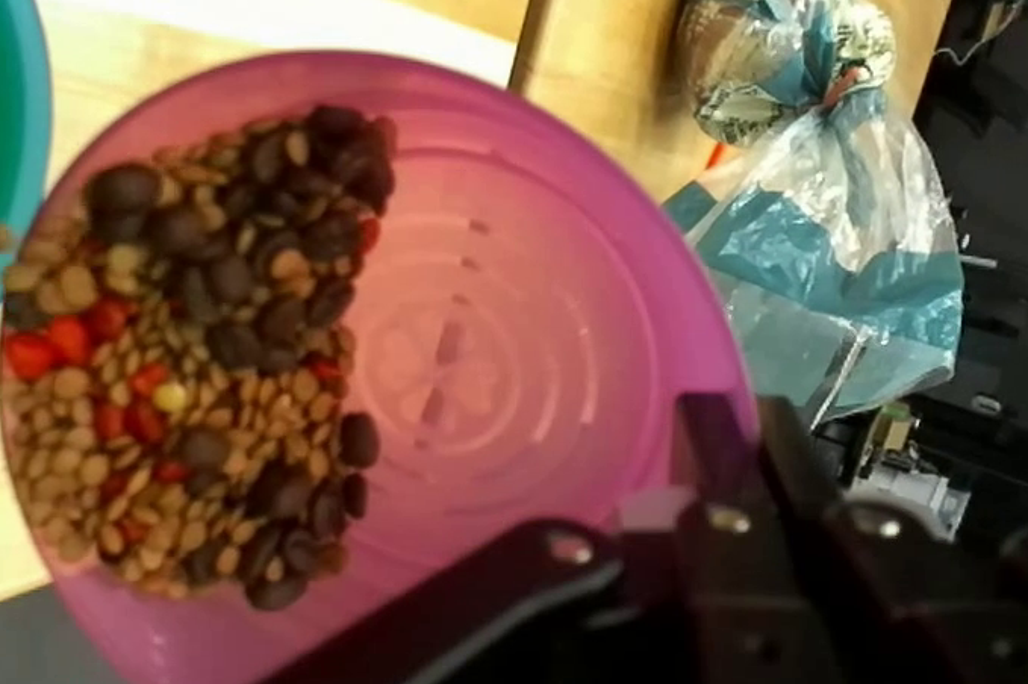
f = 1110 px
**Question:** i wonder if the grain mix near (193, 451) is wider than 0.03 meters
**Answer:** yes

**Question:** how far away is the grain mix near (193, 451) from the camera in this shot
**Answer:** 0.177 meters.

